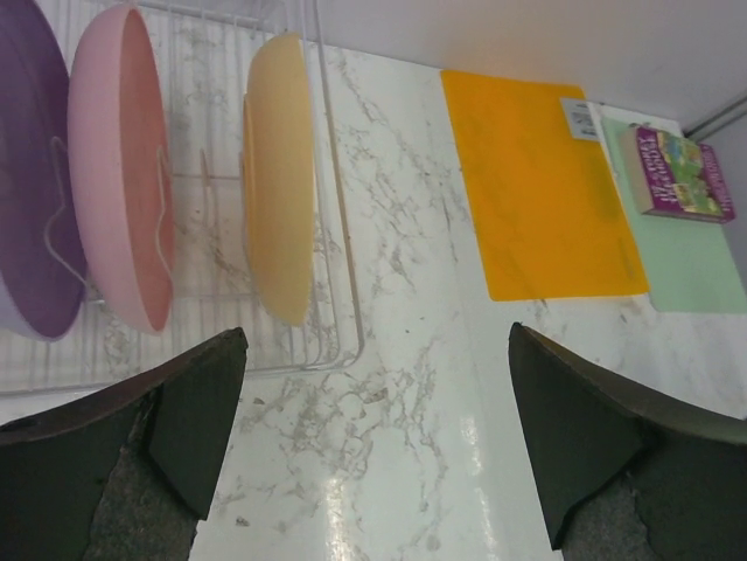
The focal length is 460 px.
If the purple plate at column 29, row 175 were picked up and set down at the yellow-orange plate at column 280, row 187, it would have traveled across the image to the right.
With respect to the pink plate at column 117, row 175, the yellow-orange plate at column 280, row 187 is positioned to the right in the frame.
